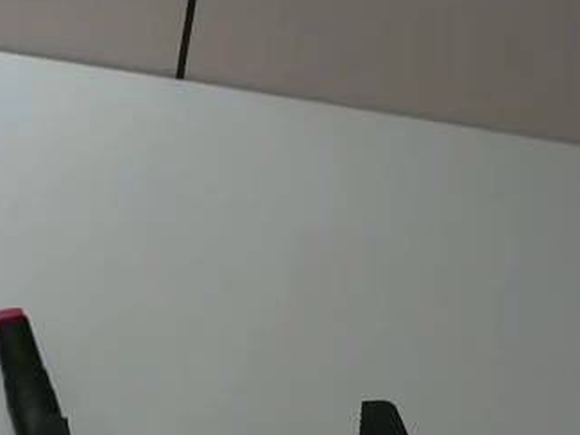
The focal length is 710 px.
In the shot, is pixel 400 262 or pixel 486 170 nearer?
pixel 400 262

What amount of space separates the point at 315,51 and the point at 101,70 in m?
0.126

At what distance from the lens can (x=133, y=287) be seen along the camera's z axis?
0.971ft

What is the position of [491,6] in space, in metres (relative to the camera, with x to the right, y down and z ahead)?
(0.108, -0.115, 0.401)

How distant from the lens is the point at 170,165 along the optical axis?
35.3 cm

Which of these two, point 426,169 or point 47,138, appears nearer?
point 47,138

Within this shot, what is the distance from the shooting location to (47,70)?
0.390 m

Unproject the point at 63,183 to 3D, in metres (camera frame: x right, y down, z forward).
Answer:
(-0.109, -0.016, 0.329)

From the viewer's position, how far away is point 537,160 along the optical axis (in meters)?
0.418

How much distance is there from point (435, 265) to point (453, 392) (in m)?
0.070

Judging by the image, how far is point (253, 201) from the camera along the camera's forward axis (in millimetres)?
349

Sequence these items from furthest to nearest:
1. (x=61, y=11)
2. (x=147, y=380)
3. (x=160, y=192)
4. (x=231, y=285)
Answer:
(x=61, y=11), (x=160, y=192), (x=231, y=285), (x=147, y=380)

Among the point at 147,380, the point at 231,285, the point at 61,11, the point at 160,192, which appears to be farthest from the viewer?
the point at 61,11

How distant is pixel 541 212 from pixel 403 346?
13.0 cm

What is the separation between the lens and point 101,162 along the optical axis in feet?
1.131

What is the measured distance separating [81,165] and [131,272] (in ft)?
0.237

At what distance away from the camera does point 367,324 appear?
0.310 m

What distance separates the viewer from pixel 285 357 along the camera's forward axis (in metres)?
0.288

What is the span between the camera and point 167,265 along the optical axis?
30.8 centimetres

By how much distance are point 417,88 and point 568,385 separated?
0.653ft

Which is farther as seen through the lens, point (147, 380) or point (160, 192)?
point (160, 192)

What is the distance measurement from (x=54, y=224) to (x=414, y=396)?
6.75 inches

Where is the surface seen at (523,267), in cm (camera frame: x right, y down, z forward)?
(11.1, 2.4, 35.6)
